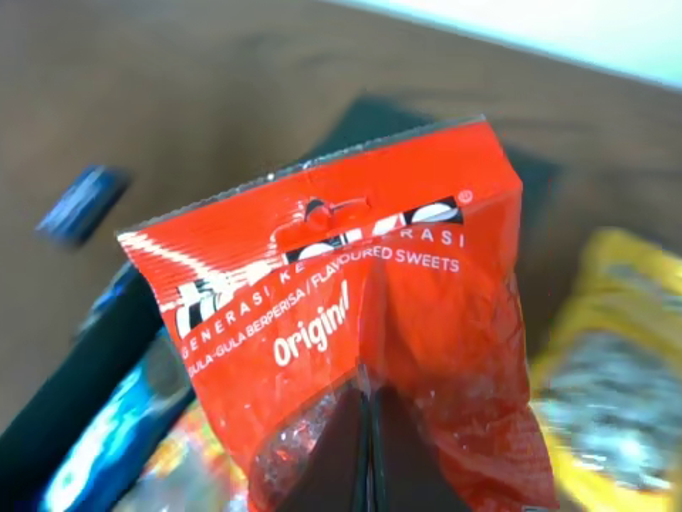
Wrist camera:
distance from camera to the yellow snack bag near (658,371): 25.6 centimeters
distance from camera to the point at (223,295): 11.6 centimeters
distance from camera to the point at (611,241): 30.7 centimeters
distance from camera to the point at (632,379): 25.8 centimeters
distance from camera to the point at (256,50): 50.5 centimeters
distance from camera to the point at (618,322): 27.2 centimeters
